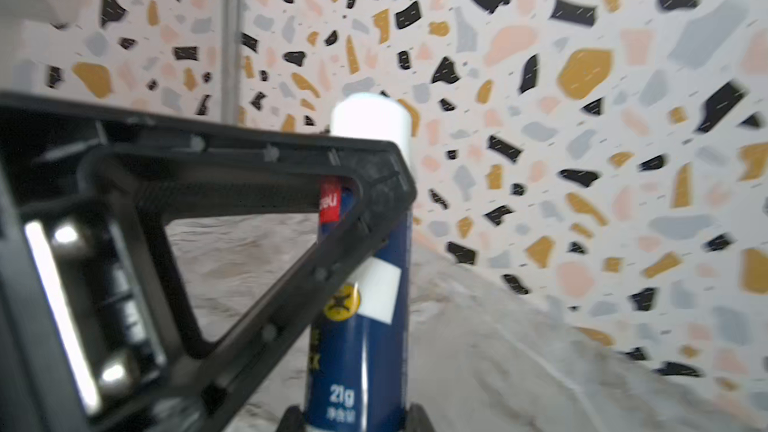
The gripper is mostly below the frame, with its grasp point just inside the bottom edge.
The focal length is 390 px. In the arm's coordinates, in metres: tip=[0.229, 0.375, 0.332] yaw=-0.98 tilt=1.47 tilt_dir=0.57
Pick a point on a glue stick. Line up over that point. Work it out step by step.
Glue stick: at (360, 328)
Where the gripper would land: (349, 425)
Offset right in the picture: about -0.002 m
Offset up in the picture: about 0.007 m
Picture right, in the arm's axes = (cos(yaw), sin(yaw)) = (cos(-0.98), sin(-0.98)) = (0.557, -0.830)
Picture up, in the arm's axes = (-sin(yaw), cos(yaw)) = (0.830, 0.557)
Move = offset right * picture right + offset up * picture up = -0.002 * (0.557, -0.830) + 0.007 * (0.830, 0.557) = (0.005, 0.006) m
New position = tip + move = (0.229, 0.375) + (0.005, 0.006) = (0.234, 0.381) m
Length of the move = sqrt(0.005^2 + 0.006^2) = 0.008 m
Lined up already (within 0.02 m)? 0.008 < 0.02, so yes
